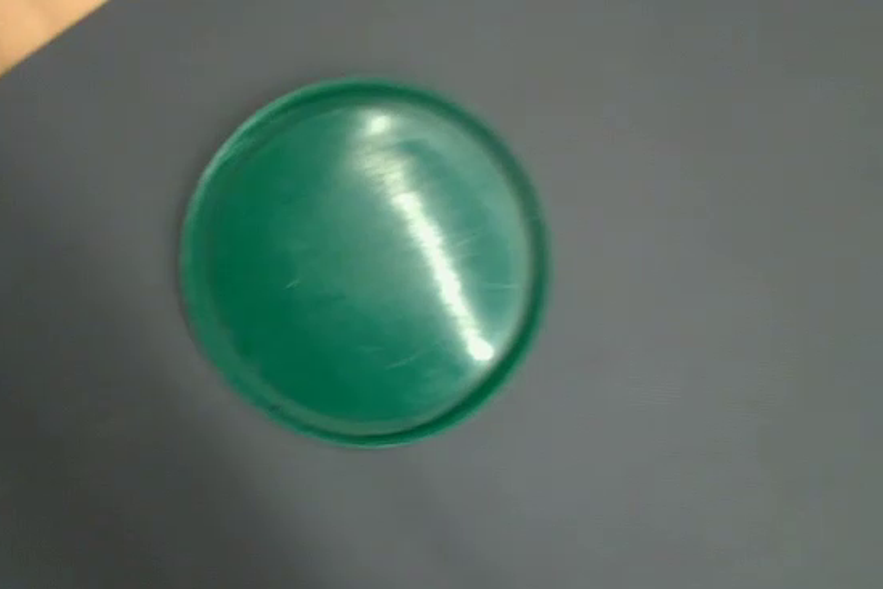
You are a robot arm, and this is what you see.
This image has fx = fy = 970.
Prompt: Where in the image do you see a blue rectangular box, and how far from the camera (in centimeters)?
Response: not in frame

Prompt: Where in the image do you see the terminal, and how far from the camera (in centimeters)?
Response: not found

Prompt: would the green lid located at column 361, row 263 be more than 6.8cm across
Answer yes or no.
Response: yes

